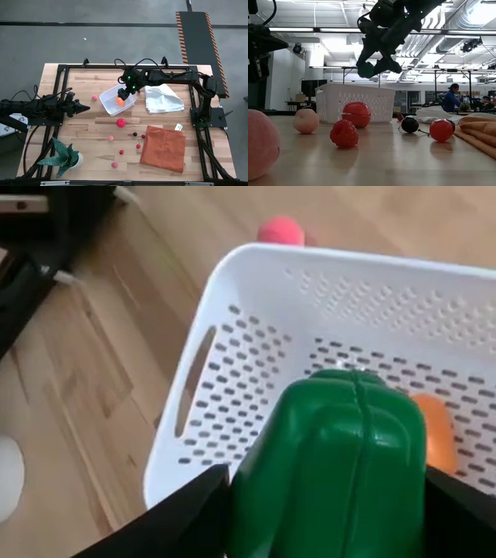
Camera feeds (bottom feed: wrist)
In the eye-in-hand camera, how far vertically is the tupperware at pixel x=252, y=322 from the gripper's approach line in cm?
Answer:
up 2.1 centimeters
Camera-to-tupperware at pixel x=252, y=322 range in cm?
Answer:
23.6 centimeters
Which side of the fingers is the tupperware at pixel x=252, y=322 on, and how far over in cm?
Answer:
left 3.0 centimeters
